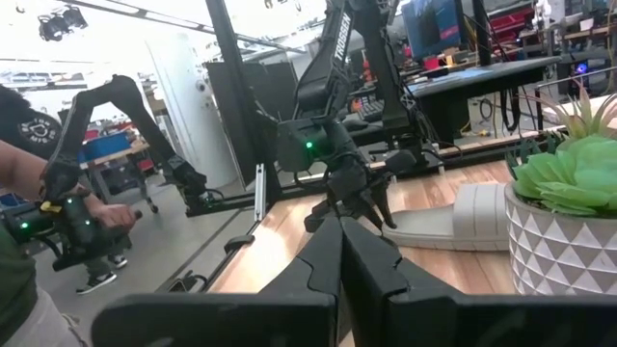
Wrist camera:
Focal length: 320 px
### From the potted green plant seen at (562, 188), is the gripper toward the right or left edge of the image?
left

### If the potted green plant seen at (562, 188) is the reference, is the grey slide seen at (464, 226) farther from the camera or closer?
farther

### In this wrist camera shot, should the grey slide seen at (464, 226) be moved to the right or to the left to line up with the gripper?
left

